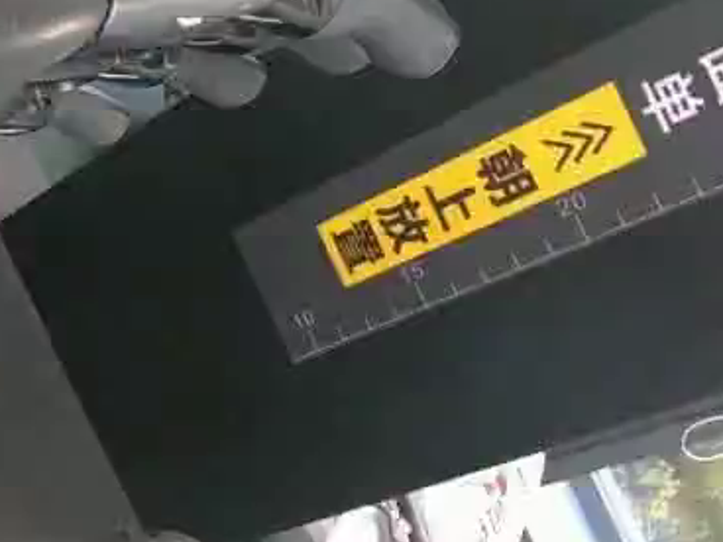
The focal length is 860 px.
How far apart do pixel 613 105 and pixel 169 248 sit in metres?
0.15

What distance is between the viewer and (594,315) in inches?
10.05

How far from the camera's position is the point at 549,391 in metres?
0.26

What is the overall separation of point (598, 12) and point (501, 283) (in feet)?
0.25

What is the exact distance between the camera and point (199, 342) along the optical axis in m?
0.30

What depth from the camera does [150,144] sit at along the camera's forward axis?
29.3 centimetres

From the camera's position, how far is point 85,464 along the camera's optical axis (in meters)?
0.31

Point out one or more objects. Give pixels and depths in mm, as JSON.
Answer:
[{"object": "yellow label", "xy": [482, 185], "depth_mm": 258}]

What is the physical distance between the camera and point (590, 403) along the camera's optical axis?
0.26 m

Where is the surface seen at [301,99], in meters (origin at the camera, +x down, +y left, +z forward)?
(-0.054, 0.020, 0.272)

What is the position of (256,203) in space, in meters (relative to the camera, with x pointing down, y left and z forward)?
(-0.022, 0.035, 0.283)

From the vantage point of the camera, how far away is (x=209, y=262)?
0.29 m

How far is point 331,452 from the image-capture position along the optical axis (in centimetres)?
29.1

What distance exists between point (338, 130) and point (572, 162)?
0.225ft

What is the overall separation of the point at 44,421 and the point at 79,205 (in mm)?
82
